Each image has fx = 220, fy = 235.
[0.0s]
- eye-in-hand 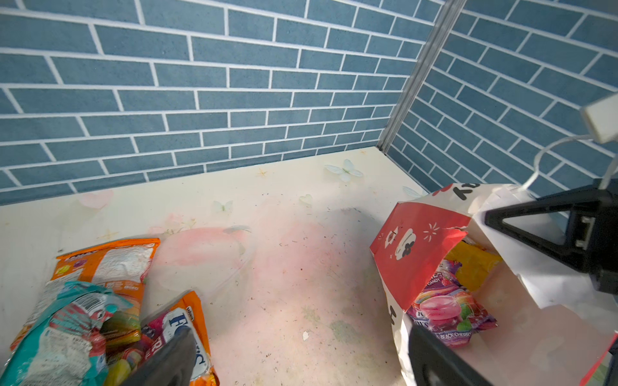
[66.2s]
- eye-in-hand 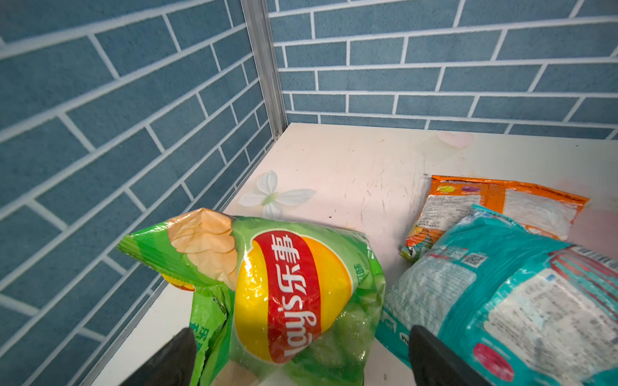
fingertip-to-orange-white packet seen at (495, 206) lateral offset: right by 195 millimeters
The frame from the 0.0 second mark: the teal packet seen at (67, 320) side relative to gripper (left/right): left
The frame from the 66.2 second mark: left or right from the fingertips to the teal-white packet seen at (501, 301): right
